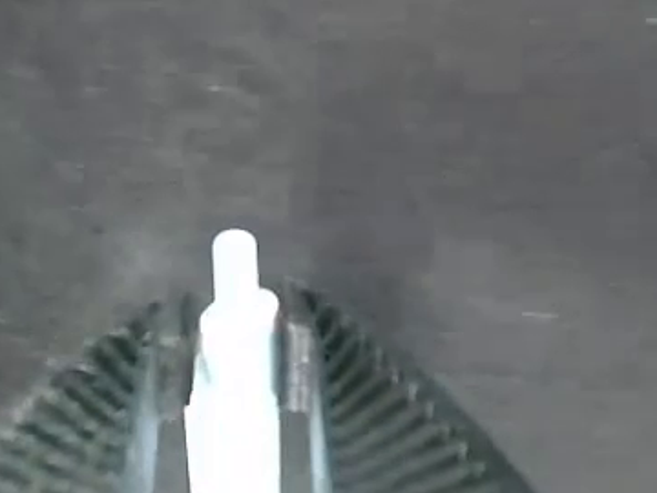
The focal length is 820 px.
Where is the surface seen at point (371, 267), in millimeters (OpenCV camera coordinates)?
(8, 4, 148)

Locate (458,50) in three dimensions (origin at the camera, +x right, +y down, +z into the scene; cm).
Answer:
(2.0, -3.1, 12.9)

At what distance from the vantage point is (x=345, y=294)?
151mm

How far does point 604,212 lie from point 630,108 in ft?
0.062

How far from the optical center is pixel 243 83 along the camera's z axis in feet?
0.432

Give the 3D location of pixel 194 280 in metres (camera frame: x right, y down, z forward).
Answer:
(-0.025, 0.006, 0.150)

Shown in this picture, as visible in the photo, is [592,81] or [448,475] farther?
[592,81]

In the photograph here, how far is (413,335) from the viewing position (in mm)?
156

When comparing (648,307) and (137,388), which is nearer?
(137,388)

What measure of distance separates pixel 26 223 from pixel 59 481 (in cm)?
6.6

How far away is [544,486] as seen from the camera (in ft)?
0.572

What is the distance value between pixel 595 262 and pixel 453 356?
3.2 cm

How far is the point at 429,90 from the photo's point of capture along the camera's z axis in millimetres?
132

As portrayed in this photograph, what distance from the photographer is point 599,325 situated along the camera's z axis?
15.5 cm

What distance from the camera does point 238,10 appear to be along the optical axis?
0.126 meters

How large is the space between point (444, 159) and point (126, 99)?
0.053 m

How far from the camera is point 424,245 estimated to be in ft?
0.479

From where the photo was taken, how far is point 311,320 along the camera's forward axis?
0.125m

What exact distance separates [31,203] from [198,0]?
4.7 cm
